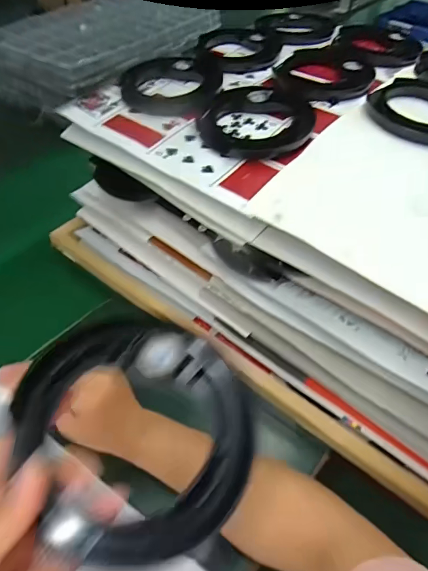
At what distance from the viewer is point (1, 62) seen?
0.80m

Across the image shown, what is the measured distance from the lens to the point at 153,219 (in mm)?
461

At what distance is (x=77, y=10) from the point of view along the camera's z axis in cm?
93.6

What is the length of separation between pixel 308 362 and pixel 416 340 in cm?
10.9

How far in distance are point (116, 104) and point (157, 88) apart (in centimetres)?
5.7

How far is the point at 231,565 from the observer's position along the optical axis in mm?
339

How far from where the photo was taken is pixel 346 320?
0.36 m

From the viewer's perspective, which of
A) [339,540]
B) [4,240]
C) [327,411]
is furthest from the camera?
[4,240]

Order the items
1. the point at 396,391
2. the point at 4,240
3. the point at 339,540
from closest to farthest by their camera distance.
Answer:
the point at 339,540
the point at 396,391
the point at 4,240

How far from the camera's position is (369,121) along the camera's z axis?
1.450ft

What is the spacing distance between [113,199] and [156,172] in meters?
0.09

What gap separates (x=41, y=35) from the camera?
80.6cm

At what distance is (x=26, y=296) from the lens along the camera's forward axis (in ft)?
2.31

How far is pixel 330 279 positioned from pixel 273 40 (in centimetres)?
42.1

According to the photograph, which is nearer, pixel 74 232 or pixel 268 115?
pixel 268 115

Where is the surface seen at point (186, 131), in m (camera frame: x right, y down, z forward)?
(-0.031, -0.176, 0.433)

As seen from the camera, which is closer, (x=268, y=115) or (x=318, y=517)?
(x=318, y=517)

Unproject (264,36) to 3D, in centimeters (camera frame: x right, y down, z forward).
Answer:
(7.6, -37.4, 57.0)

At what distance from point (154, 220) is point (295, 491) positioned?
0.32m

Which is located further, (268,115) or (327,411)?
(268,115)

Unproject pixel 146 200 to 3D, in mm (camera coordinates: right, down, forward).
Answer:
(-80, -101, 450)

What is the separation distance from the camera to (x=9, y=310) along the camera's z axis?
0.68m

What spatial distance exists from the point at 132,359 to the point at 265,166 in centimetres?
25.6
